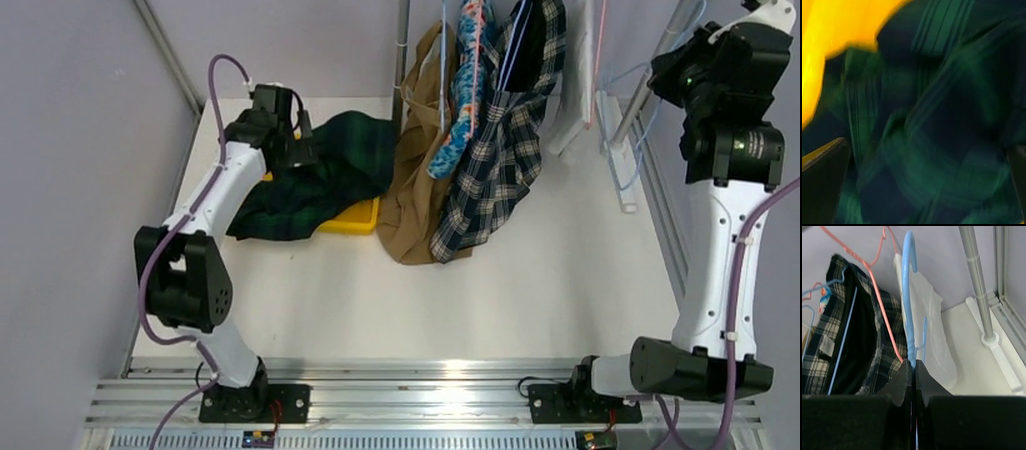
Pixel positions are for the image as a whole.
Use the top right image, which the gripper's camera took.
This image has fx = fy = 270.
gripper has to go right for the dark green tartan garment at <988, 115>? yes
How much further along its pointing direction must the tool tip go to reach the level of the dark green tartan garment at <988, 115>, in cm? 1.0
